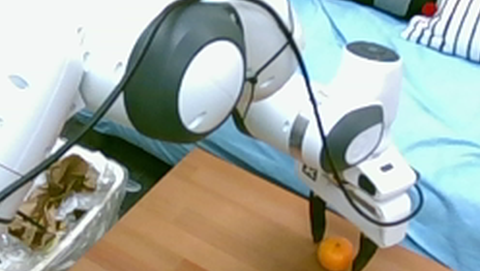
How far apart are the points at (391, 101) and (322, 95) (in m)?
0.100
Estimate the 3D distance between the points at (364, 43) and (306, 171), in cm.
23.8
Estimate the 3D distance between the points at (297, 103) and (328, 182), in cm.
21.1
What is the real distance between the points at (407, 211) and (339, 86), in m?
0.212
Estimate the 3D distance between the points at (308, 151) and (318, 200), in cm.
24.5
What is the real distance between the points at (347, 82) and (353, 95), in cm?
2.0
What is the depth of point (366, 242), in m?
1.093
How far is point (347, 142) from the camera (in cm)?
90.7
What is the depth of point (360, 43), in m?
0.967
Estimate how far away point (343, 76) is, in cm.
93.6
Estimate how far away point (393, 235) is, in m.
1.038
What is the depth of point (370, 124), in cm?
91.7
